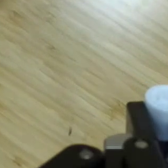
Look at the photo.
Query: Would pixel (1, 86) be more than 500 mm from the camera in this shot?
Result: no
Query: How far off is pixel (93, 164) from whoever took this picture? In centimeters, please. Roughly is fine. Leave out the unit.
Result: 12
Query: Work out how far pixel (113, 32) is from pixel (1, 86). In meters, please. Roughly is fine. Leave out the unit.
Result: 0.11
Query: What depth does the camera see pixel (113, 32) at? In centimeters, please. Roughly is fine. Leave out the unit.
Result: 33
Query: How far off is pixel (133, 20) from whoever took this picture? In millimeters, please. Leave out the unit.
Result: 328
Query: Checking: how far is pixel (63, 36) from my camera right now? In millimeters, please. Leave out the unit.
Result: 341
